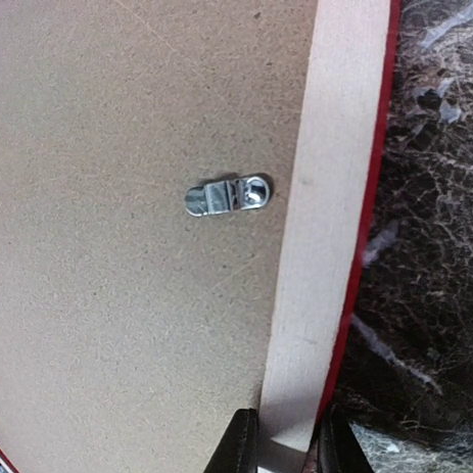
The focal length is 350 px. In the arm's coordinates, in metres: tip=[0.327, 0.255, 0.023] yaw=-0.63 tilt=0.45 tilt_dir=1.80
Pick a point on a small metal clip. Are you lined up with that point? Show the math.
Small metal clip: at (245, 193)
Where the gripper would land: (288, 423)
Gap right in the picture ≈ -0.011 m
Gap up in the picture ≈ 0.065 m
Picture right, in the arm's axes = (cos(yaw), sin(yaw)) = (cos(-0.63), sin(-0.63)) = (0.808, -0.589)
Picture up, in the arm's axes = (-sin(yaw), cos(yaw)) = (0.589, 0.808)
Move = gap right × picture right + gap up × picture up = -0.011 × (0.808, -0.589) + 0.065 × (0.589, 0.808) = (0.029, 0.059) m
Goal = tip + move = (0.327, 0.255) + (0.029, 0.059) = (0.356, 0.314) m
Length of the move = √(0.029² + 0.059²) = 0.066 m
Lined up (within 0.02 m)? 0.066 ≥ 0.02, so no
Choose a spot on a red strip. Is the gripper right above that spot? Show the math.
Red strip: at (388, 56)
Where the gripper would land: (288, 423)
Gap right in the picture ≈ 0.025 m
Gap up in the picture ≈ 0.098 m
Picture right, in the arm's axes = (cos(yaw), sin(yaw)) = (cos(-0.63), sin(-0.63)) = (0.808, -0.589)
Picture up, in the arm's axes = (-sin(yaw), cos(yaw)) = (0.589, 0.808)
Move = gap right × picture right + gap up × picture up = 0.025 × (0.808, -0.589) + 0.098 × (0.589, 0.808) = (0.078, 0.064) m
Goal = tip + move = (0.327, 0.255) + (0.078, 0.064) = (0.405, 0.319) m
Length of the move = √(0.078² + 0.064²) = 0.101 m
Lined up (within 0.02 m)? 0.101 ≥ 0.02, so no
